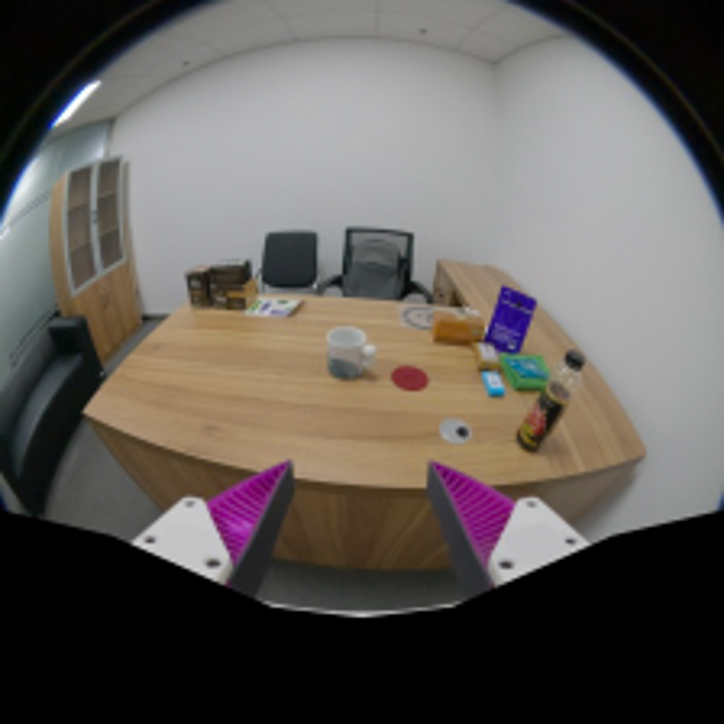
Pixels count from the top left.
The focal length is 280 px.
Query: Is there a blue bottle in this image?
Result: nope
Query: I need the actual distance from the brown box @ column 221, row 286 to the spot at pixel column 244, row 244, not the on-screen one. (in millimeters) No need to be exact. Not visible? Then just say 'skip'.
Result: 1295 millimeters
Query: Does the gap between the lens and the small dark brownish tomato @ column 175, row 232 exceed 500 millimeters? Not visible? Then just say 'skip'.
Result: skip
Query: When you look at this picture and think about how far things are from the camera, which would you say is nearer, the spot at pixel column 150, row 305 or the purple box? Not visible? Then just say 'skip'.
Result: the purple box
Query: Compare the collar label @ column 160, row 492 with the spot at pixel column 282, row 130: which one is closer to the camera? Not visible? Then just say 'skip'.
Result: skip
